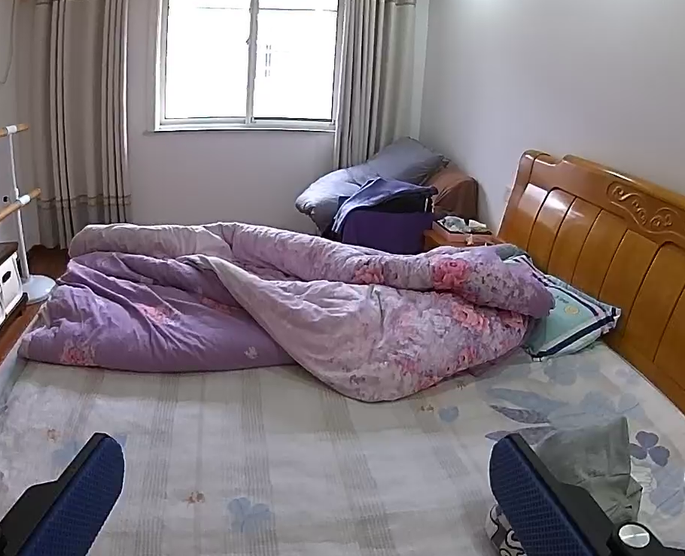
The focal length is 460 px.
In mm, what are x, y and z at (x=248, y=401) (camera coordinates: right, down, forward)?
(-241, 318, 1152)

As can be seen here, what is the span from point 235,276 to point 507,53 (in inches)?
85.69

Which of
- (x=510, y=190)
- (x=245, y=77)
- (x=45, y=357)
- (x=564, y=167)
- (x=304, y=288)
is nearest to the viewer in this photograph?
(x=45, y=357)

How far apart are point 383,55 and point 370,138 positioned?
70.4cm

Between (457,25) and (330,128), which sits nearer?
(457,25)

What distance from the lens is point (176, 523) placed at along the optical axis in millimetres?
768

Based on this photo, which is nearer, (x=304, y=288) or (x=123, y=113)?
(x=304, y=288)

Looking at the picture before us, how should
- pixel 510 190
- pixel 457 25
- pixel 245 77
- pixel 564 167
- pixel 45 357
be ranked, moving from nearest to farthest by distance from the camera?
pixel 45 357, pixel 564 167, pixel 510 190, pixel 457 25, pixel 245 77

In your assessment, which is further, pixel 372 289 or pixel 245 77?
pixel 245 77

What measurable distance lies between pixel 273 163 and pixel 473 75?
1692 mm

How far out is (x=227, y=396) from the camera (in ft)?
3.82

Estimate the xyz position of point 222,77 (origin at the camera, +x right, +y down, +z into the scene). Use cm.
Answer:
(-93.4, -163.3, 340.0)

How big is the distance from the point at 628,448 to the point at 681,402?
696 millimetres

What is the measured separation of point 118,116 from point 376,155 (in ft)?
6.60

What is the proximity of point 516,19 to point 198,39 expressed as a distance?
2.38 meters

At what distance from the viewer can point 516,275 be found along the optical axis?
1425 mm

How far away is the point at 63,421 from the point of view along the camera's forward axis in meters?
0.95

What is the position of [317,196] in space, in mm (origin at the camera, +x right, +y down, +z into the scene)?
(-168, -558, 3144)

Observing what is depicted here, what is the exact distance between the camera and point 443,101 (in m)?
3.32

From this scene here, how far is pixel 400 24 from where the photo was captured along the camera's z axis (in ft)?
11.04

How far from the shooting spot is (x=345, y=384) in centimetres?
122.7

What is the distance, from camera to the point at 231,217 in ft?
11.95

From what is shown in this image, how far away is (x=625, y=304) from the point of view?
151.5 centimetres
